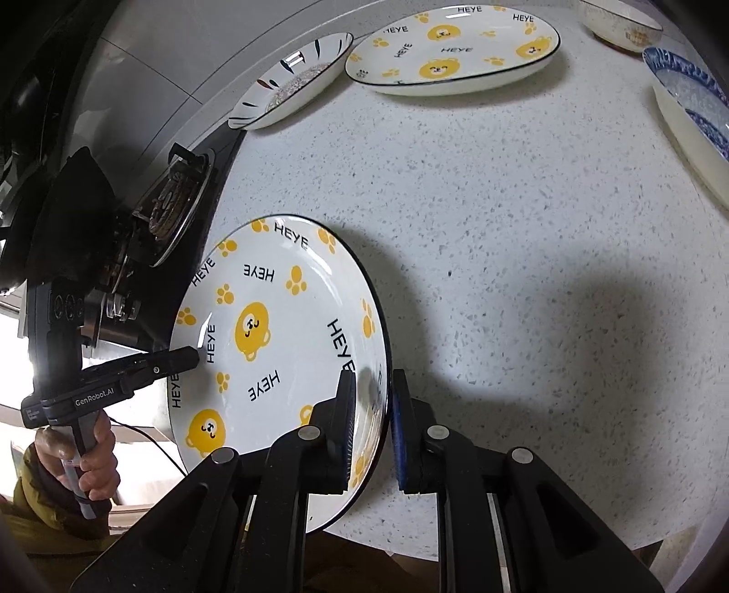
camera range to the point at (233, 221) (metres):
0.251
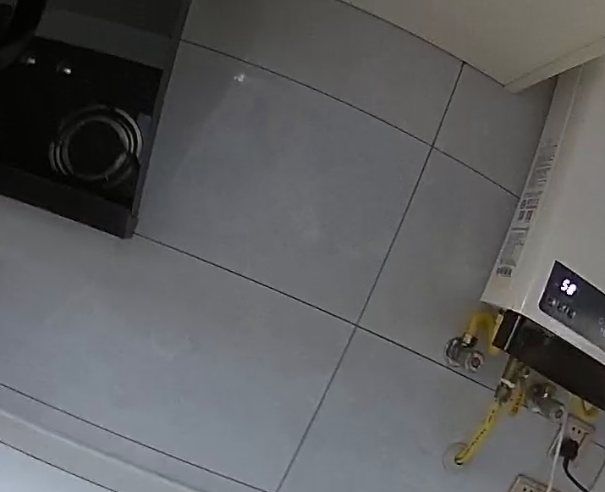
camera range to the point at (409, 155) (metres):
0.743
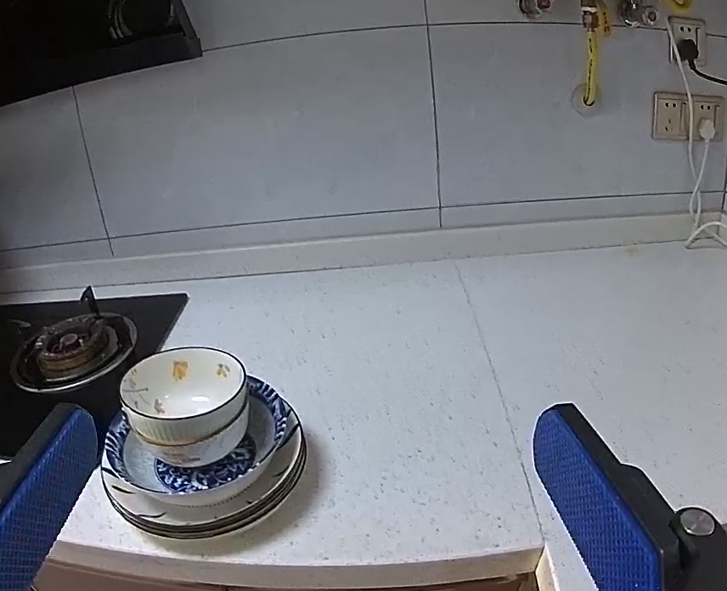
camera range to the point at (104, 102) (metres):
0.722
